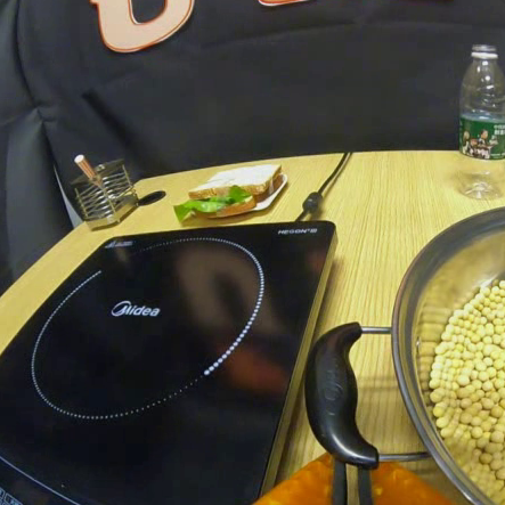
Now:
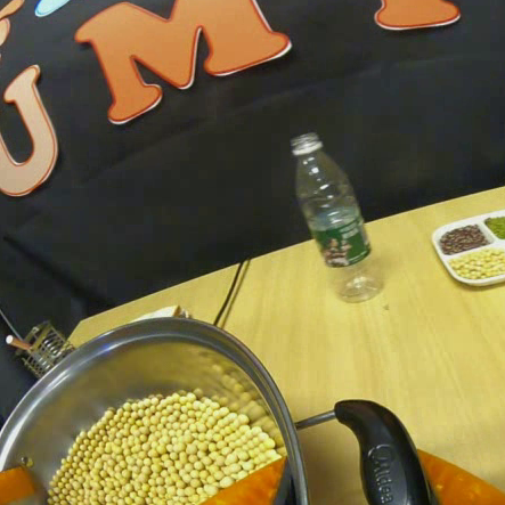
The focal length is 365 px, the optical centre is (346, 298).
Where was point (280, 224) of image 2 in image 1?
[391, 128]
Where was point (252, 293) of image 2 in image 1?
[359, 174]
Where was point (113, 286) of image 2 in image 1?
[182, 154]
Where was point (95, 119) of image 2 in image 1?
out of view
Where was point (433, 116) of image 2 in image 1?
out of view
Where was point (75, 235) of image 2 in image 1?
[170, 98]
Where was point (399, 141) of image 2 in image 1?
out of view
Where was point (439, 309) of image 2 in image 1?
out of view
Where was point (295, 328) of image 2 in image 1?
[414, 207]
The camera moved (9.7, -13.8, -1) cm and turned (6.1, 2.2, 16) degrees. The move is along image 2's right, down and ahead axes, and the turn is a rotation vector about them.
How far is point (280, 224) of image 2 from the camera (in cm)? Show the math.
In image 1: (391, 128)
Lens distortion: too large to triangulate
Depth by eye ≈ 70.2 cm
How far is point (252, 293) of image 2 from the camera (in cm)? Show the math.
In image 1: (359, 174)
Lens distortion: too large to triangulate
Depth by eye ≈ 55.3 cm
